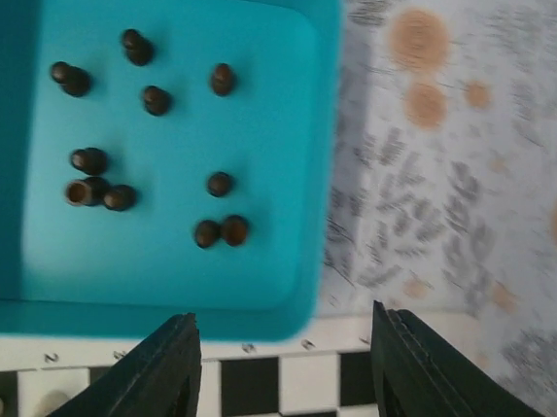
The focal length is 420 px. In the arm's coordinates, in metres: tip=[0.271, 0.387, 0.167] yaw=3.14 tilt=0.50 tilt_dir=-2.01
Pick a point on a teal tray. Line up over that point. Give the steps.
Teal tray: pixel (19, 263)
Spot straight below the gripper: (241, 246)
Offset right in the picture ≈ -0.121 m
Offset up in the picture ≈ -0.005 m
Picture right, in the arm's axes = (cos(yaw), sin(yaw)) = (cos(3.14), sin(3.14)) = (-1.000, 0.002)
Picture up, in the arm's axes = (-sin(yaw), cos(yaw)) = (-0.002, -1.000)
Move = offset right · picture right + offset up · picture up = -0.121 · (-1.000, 0.002) + (-0.005) · (-0.002, -1.000) = (0.121, 0.005) m
Goal = tip + move = (0.271, 0.387) + (0.121, 0.005) = (0.392, 0.392) m
Length of the move = √(0.121² + 0.005²) = 0.121 m
Lined up before the move (within 0.02 m)? 0.121 ≥ 0.02, so no
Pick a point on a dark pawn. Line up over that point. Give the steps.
Dark pawn: pixel (68, 76)
Spot straight below the gripper: (241, 246)
Offset right in the picture ≈ -0.087 m
Offset up in the picture ≈ 0.093 m
Picture right, in the arm's axes = (cos(yaw), sin(yaw)) = (cos(3.14), sin(3.14)) = (-1.000, 0.002)
Picture up, in the arm's axes = (-sin(yaw), cos(yaw)) = (-0.002, -1.000)
Move = offset right · picture right + offset up · picture up = -0.087 · (-1.000, 0.002) + 0.093 · (-0.002, -1.000) = (0.087, -0.093) m
Goal = tip + move = (0.271, 0.387) + (0.087, -0.093) = (0.358, 0.294) m
Length of the move = √(0.087² + (-0.093)²) = 0.127 m
Lined up before the move (within 0.02 m)? 0.127 ≥ 0.02, so no
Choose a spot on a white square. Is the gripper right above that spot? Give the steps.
White square: pixel (309, 372)
Spot straight below the gripper: (241, 246)
Offset right in the picture ≈ 0.041 m
Offset up in the picture ≈ -0.080 m
Picture right, in the arm's axes = (cos(yaw), sin(yaw)) = (cos(3.14), sin(3.14)) = (-1.000, 0.002)
Picture up, in the arm's axes = (-sin(yaw), cos(yaw)) = (-0.002, -1.000)
Move = offset right · picture right + offset up · picture up = 0.041 · (-1.000, 0.002) + (-0.080) · (-0.002, -1.000) = (-0.041, 0.080) m
Goal = tip + move = (0.271, 0.387) + (-0.041, 0.080) = (0.230, 0.467) m
Length of the move = √((-0.041)² + 0.080²) = 0.090 m
Lined up (within 0.02 m)? 0.090 ≥ 0.02, so no
